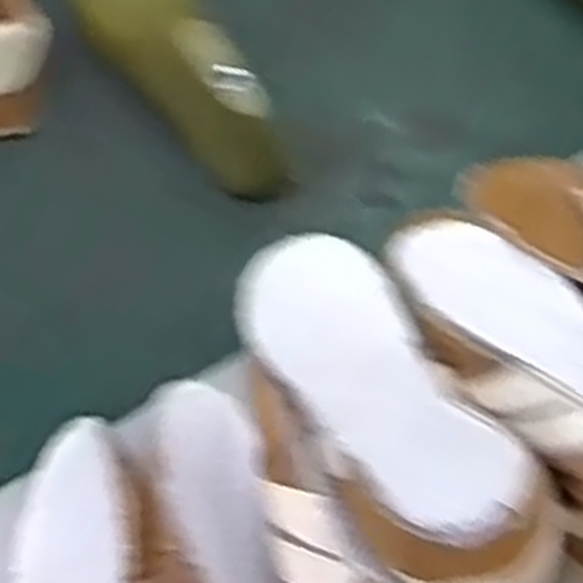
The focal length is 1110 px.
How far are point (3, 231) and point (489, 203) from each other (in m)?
0.345

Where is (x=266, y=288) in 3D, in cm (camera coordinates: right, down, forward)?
(-1.2, -0.1, 56.4)

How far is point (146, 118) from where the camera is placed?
2.483 feet

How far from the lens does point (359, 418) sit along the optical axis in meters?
0.490

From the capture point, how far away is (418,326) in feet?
1.772

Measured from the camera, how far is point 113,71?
0.762 meters

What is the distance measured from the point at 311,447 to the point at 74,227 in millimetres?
327

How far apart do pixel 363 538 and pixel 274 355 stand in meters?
0.104

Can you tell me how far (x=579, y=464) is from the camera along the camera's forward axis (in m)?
0.467

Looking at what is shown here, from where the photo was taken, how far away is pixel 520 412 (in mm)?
480

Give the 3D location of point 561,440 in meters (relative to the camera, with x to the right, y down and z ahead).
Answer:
(0.115, 0.064, 0.469)

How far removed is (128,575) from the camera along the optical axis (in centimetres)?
50.2

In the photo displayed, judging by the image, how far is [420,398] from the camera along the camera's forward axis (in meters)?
0.501

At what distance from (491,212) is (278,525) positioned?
0.211 metres

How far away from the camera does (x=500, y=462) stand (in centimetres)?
46.4

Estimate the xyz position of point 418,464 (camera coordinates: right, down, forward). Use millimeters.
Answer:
(54, 73, 465)
